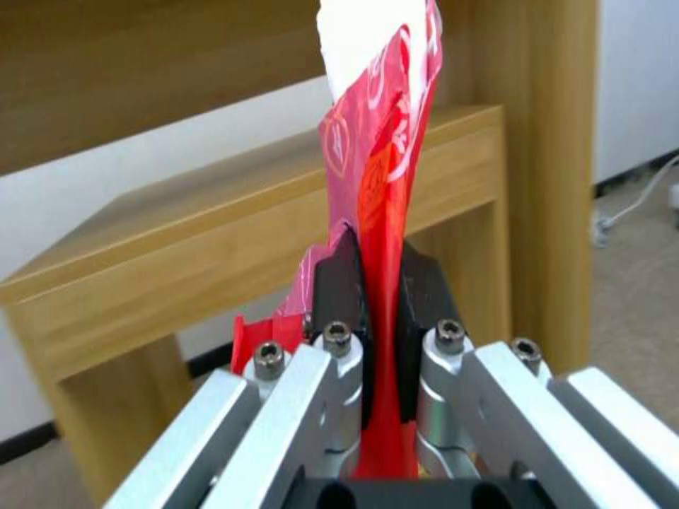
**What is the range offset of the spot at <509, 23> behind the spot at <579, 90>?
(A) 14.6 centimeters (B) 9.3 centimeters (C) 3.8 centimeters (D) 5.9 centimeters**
D

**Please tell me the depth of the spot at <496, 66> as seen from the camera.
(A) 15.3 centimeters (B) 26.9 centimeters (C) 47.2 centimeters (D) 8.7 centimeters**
C

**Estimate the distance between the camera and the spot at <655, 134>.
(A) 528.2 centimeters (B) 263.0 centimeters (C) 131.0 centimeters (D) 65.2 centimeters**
C

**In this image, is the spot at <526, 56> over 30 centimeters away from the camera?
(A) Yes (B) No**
A

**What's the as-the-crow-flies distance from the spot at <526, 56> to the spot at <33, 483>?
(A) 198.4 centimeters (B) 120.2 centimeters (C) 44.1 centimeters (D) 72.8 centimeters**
B

